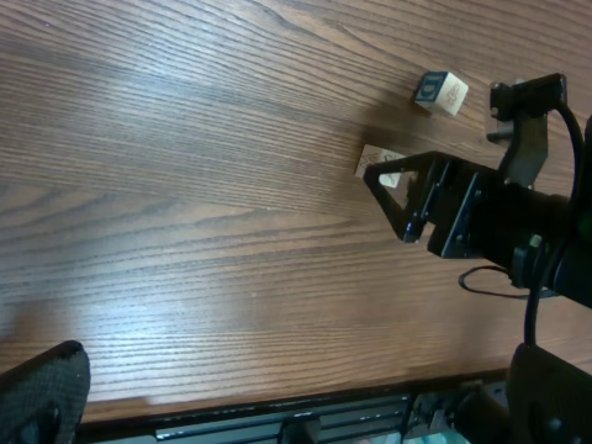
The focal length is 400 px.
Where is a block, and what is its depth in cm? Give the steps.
Pixel: (443, 90)
Opposite edges: (421, 82), (461, 101)
Apparent size = √((461 - 421)² + (101 - 82)²) = 44 px
True size ≈ 4.0 cm
Depth = focal length × true size / apparent size = 400 × 4.0 / 44 = 36.4 cm
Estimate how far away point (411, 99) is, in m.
0.380
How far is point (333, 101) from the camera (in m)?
0.347
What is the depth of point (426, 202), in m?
0.275
